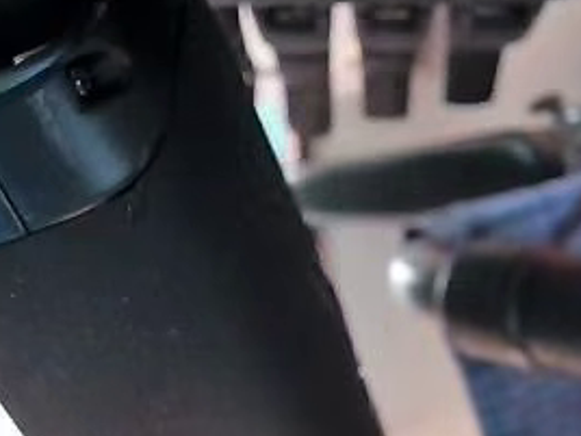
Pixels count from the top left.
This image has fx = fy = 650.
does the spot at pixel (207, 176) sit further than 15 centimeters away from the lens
No
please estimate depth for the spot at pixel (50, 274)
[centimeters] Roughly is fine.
Somewhere near 6 centimeters.
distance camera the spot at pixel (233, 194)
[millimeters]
Roughly 64 millimeters.
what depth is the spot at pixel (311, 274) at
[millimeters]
About 71 millimeters from the camera.
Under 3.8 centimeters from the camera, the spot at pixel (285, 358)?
No
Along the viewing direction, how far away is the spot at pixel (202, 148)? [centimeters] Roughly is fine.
Looks like 6 centimeters.
